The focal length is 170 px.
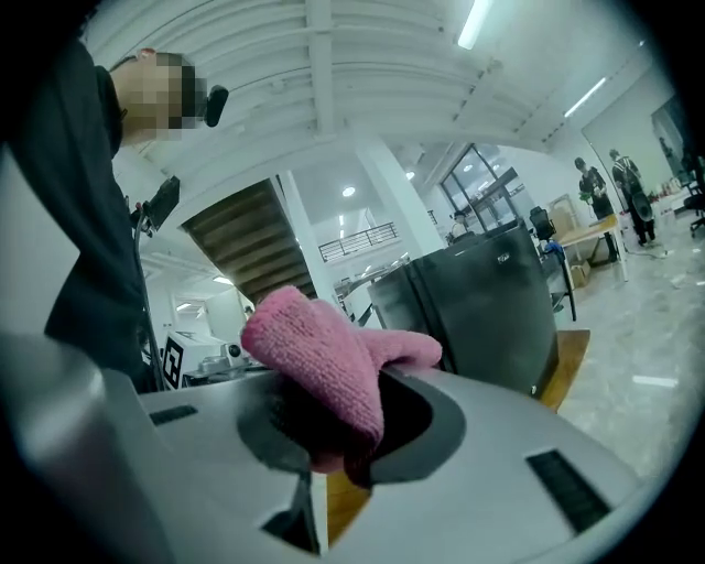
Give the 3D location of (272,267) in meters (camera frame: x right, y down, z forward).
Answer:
(-1.237, -0.170, 2.560)

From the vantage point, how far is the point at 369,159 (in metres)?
1.398

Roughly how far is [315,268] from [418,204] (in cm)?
104.0

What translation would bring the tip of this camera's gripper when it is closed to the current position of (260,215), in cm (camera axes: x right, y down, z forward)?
(-117.4, -88.6, 189.5)

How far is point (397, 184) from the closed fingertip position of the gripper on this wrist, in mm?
1544

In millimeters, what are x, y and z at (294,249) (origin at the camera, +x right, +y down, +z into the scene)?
(-856, -444, 2537)

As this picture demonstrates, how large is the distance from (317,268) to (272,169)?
3.797ft

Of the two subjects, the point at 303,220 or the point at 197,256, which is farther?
the point at 197,256

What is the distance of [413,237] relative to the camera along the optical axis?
4.183 feet

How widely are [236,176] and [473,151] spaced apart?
23.408 feet

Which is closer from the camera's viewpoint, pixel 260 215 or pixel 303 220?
pixel 303 220

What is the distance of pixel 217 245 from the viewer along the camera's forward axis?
2033mm

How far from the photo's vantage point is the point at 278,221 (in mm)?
2222

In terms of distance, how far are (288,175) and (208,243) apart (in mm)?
1499

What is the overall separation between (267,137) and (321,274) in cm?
152.2

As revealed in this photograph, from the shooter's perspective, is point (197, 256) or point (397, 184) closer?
point (397, 184)

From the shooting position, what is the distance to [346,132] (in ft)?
4.698

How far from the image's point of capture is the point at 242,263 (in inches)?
91.32

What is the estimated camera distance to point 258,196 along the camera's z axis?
5.796 ft

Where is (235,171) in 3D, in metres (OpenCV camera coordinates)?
(-1.107, -1.036, 1.271)

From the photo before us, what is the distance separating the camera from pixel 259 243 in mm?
2262

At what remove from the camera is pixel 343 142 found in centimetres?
146.1

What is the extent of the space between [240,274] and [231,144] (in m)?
1.923

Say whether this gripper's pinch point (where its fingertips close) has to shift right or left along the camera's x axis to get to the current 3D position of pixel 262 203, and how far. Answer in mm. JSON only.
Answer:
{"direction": "left", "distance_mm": 1100}
